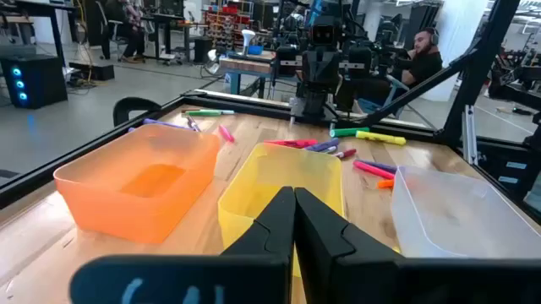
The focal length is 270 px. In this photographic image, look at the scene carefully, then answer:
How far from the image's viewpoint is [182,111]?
0.715 metres

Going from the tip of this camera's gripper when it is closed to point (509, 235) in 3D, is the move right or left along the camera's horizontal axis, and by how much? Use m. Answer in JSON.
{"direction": "right", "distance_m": 0.272}

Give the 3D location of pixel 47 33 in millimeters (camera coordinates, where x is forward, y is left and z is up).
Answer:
(3111, 2579, 1399)

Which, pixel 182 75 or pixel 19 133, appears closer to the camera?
pixel 19 133

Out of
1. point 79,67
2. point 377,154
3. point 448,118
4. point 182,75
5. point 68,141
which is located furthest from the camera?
point 182,75

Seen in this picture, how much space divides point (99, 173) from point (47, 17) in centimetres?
388.2

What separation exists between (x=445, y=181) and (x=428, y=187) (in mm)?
24

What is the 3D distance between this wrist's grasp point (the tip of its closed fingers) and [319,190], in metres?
0.324

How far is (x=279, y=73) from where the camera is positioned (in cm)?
59.1

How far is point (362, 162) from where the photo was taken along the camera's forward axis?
53.9 centimetres

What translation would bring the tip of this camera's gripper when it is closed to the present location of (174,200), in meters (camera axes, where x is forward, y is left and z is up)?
(0.197, 0.120, -0.032)

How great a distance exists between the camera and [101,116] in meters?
2.667

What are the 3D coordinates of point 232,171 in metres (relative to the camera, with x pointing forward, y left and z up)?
(0.461, 0.066, -0.028)

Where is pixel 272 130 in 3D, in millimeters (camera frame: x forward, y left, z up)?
(661, 0, 59)

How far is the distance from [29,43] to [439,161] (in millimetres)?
4052

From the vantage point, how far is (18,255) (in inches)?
10.44

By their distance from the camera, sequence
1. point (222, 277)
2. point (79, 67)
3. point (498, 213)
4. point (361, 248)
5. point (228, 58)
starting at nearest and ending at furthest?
point (222, 277), point (361, 248), point (498, 213), point (228, 58), point (79, 67)

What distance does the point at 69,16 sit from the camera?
351.1cm

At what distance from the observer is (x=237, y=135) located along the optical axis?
0.607m

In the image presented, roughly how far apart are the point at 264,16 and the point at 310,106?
9.917 ft

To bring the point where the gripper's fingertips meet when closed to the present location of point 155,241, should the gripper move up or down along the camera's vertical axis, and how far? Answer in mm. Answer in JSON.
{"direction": "down", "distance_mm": 75}

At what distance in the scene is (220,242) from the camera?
31.3 cm

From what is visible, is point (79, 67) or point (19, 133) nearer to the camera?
point (19, 133)

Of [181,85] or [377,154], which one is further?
[181,85]

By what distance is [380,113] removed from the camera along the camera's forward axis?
0.714m

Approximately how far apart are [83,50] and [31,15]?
2.474 feet

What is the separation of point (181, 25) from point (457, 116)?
414.4 centimetres
